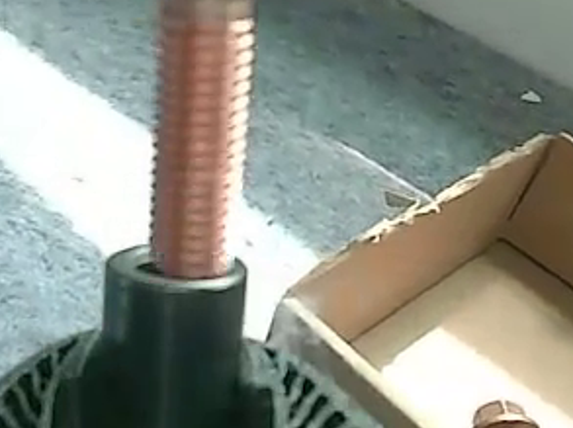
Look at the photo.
I wonder if the spot at pixel (284,139) is further away from the camera than the spot at pixel (306,397).
Yep.
So how far away from us is the spot at pixel (308,333) in this picture? Report lengths in cm. No need to be exact.
The camera is 22cm from the spot at pixel (308,333).
I need to know: is the spot at pixel (335,327) over 17cm from the camera?
Yep.
What's the camera's distance to the spot at pixel (315,36)? Report lengths in cm. No need to be exact.
Its depth is about 46cm.
